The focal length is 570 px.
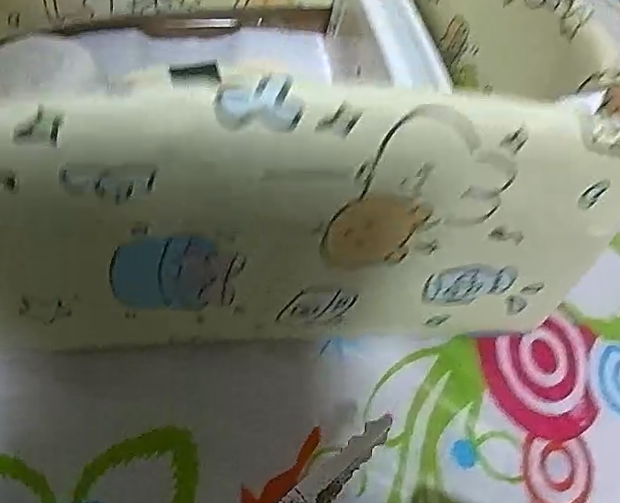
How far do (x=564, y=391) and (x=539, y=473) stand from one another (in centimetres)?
3.1

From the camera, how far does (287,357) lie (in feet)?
0.545

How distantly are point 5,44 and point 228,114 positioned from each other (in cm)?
16.2

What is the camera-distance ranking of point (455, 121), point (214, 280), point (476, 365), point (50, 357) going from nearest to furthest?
point (455, 121), point (214, 280), point (50, 357), point (476, 365)

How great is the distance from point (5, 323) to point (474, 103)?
0.388 ft

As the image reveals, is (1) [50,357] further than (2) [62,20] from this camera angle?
No

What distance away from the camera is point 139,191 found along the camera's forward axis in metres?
0.094

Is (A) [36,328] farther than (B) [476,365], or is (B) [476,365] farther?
(B) [476,365]

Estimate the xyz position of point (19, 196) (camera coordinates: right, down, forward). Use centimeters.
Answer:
(-4.9, -1.2, 8.9)

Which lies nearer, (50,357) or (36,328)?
(36,328)

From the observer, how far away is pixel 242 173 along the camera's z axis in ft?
0.308

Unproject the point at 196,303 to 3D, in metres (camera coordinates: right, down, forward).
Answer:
(-0.027, 0.012, 0.131)

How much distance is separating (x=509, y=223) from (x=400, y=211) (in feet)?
0.082

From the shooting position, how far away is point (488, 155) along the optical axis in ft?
0.318

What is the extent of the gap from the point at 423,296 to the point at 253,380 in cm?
5.6

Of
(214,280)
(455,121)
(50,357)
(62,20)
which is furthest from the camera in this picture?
(62,20)

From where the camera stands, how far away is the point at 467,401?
0.169 metres

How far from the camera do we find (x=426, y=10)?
0.199 meters

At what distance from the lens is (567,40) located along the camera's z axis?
0.420 ft

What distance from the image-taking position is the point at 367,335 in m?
0.158

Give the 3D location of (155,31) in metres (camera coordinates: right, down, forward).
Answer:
(-0.060, -0.098, 0.226)

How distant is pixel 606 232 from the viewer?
120 mm

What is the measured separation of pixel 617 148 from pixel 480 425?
0.101 m
